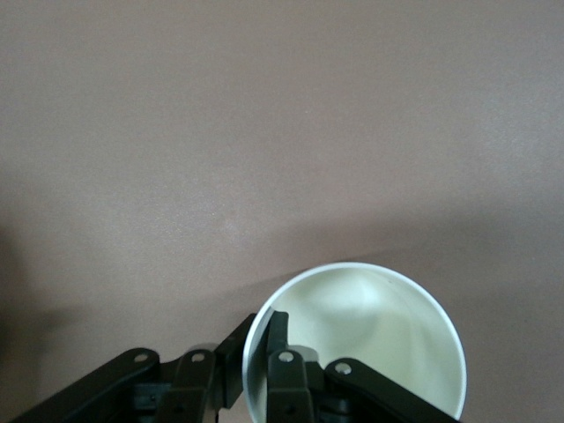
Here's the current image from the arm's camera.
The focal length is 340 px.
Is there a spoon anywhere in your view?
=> No, I don't see a spoon.
From this vantage point, how far off is the cup at pixel (370, 335)?
=> 196 millimeters.
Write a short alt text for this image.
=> A black robotic gripper holds a white cup by its rim above a plain greyish-brown surface.
Please determine how far apart the point at (519, 152) and the cup at pixel (370, 335) are.
=> 135 millimeters.
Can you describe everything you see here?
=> My black gripper reaches in from the bottom of the view, with one finger inside a white cup and the other outside it, pinching its wall. Behind it is a plain, smooth greyish-brown surface with soft shadows, including a darker patch at the left edge. Nothing else stands out in the scene.
How far would I have to move to get from the point at (59, 211) to the point at (494, 255) in a straight line?
=> 263 millimeters.
